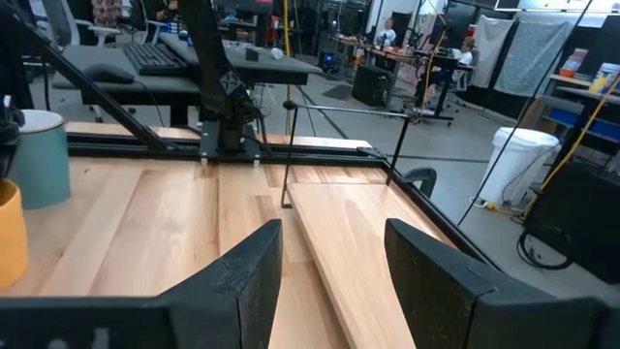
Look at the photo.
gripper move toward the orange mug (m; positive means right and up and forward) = [-0.32, -0.12, 0.18]
